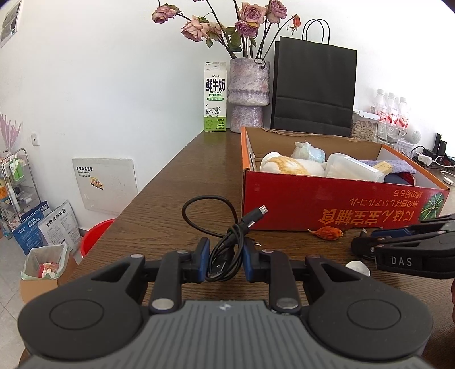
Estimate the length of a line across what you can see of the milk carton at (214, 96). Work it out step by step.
True size ≈ 7.0 cm
Endpoints: (204, 96), (226, 96)
Size in pixels = 226 - 204 = 22 px
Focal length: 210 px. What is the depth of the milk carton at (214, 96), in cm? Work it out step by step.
Depth = focal length * true size / size in pixels = 210 * 7.0 / 22 = 66.8 cm
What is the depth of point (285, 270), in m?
0.080
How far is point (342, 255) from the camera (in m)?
0.199
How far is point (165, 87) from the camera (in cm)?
73.5
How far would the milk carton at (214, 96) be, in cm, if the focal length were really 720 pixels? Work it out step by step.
Depth = focal length * true size / size in pixels = 720 * 7.0 / 22 = 229.1 cm
